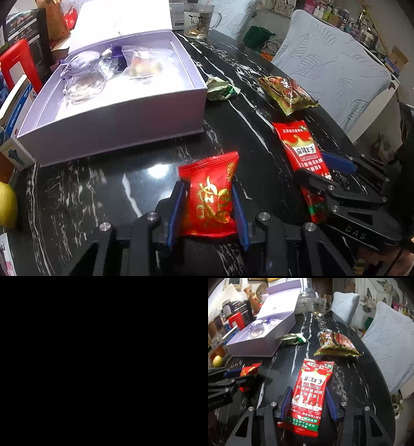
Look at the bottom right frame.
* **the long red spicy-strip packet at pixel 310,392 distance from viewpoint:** 10.7 cm
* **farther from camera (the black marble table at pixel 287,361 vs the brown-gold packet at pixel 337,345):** the black marble table
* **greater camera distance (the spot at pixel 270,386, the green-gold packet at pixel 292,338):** the green-gold packet at pixel 292,338
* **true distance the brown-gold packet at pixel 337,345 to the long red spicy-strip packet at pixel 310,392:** 9.8 cm
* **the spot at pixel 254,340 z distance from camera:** 15.4 cm
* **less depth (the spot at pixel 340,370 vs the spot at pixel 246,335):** the spot at pixel 340,370
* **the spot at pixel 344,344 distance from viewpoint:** 15.3 cm
